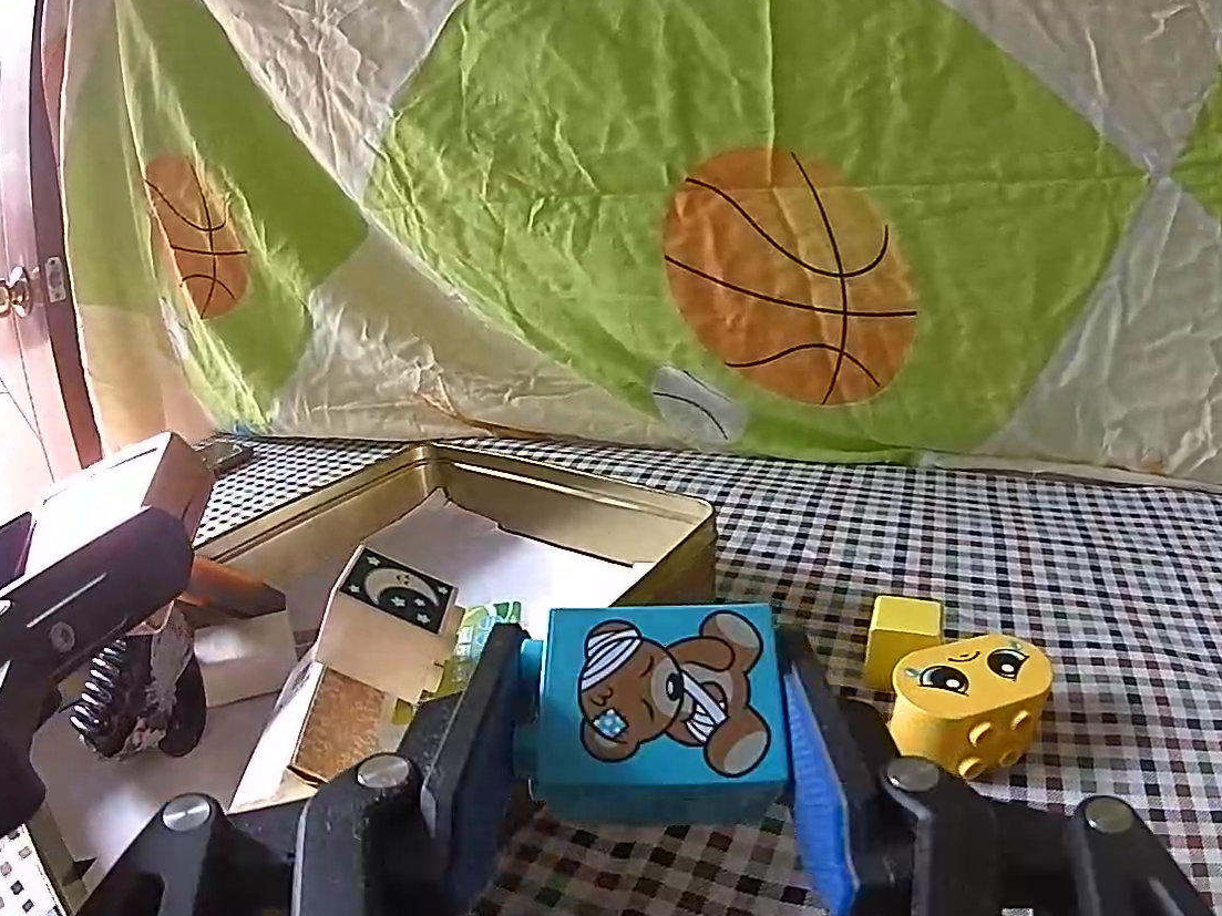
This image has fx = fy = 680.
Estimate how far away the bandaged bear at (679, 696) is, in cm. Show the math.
Actual size ≈ 2.6 cm
Opposite edges: (580, 704), (749, 692)
Size in pixels = √((749 - 580)² + (704 - 692)²) = 169 px
Distance from the camera = focal length · actual size / size in pixels = 680 · 2.6 / 169 = 10.5 cm
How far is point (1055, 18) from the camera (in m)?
0.278
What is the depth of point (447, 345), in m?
0.495
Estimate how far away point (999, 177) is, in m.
0.328
